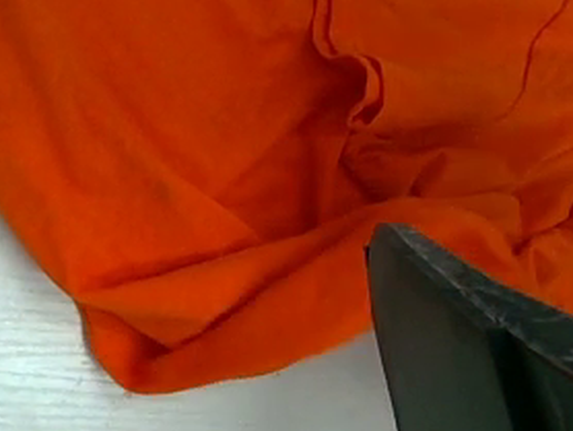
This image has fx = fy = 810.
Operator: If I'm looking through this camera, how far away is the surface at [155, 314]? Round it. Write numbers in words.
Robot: Thirty-four centimetres.
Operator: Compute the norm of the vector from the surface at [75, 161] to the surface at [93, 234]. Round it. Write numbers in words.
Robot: Three centimetres.
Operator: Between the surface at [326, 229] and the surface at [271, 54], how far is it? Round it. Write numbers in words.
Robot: Nine centimetres.
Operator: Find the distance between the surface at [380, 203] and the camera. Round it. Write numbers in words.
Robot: Forty-one centimetres.
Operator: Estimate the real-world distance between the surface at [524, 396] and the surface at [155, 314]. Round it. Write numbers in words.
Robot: Twenty-six centimetres.
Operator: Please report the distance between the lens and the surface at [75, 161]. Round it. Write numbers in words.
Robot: Thirty-two centimetres.
